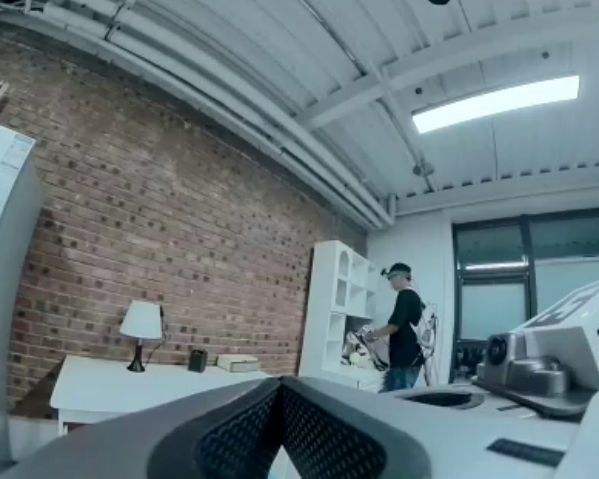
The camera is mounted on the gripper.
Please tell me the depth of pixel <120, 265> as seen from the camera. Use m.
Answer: 1.07 meters
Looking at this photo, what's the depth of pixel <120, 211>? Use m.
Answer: 1.11 meters
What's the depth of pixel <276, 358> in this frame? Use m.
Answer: 1.84 meters
